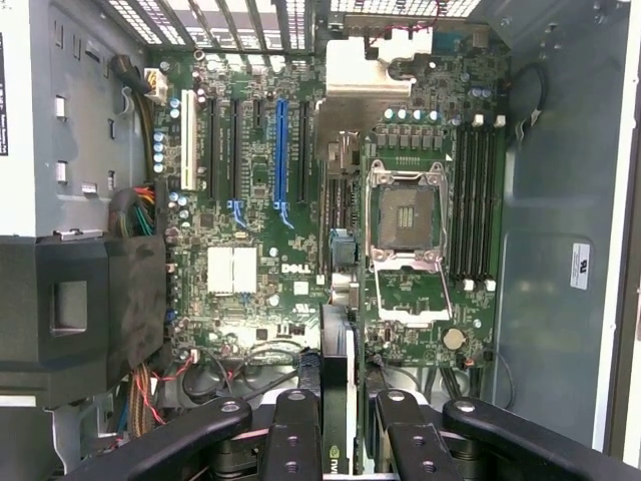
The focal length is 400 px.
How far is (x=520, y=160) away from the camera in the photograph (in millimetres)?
344

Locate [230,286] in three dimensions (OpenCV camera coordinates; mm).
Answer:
(-81, 38, 361)

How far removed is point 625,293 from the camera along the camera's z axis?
0.223m

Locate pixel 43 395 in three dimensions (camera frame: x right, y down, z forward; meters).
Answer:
(-0.163, 0.089, 0.230)

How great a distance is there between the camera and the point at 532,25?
0.276 meters

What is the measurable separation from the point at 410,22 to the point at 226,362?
33.9cm

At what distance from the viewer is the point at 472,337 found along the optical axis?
0.377 metres

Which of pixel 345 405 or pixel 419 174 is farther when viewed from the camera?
pixel 419 174

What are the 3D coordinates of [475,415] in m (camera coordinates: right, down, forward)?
(0.038, 0.041, 0.095)

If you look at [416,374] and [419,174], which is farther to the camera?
[416,374]

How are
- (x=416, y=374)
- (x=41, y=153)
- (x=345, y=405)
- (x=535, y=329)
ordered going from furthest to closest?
(x=416, y=374)
(x=535, y=329)
(x=41, y=153)
(x=345, y=405)

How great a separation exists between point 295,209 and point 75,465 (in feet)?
0.812

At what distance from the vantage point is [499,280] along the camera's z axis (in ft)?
1.207

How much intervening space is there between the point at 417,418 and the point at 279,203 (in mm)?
274

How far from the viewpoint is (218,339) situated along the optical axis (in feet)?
1.214

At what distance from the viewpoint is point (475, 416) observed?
0.309ft

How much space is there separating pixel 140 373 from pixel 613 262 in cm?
33.2

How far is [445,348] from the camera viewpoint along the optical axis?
14.85 inches

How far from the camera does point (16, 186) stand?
8.39 inches

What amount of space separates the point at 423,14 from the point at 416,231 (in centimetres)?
18.1

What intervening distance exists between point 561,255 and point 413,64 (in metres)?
0.205

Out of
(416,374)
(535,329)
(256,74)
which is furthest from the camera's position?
(416,374)

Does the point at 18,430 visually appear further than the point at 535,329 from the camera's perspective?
No
